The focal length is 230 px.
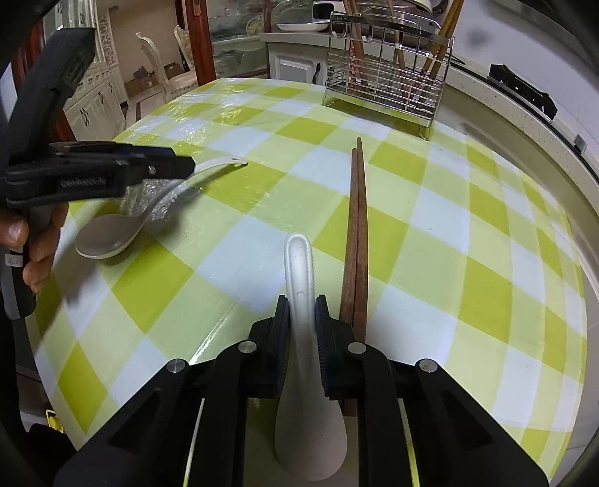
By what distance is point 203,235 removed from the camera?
0.161m

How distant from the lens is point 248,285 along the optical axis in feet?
0.457

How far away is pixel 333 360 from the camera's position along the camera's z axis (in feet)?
0.242

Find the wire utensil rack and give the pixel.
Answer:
(385, 78)

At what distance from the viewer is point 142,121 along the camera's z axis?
32.2 cm

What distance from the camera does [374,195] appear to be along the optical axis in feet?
0.601

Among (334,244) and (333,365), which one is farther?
(334,244)

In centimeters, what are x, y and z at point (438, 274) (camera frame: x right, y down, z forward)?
(9.7, 1.9, 14.1)

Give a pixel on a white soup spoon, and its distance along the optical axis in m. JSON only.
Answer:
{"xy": [299, 270], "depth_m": 0.135}

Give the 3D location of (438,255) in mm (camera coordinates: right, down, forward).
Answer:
(102, 5, 150)

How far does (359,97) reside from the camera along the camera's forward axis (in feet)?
0.809

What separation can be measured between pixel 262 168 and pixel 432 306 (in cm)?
18.1

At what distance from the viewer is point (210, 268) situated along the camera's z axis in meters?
0.145

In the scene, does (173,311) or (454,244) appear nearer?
(173,311)

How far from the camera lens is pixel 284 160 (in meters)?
0.210

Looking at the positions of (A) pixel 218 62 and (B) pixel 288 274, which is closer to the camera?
(B) pixel 288 274

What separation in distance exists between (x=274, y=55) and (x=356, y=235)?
0.961 meters

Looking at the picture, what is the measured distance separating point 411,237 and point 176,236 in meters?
0.180

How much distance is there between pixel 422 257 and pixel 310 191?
102 mm
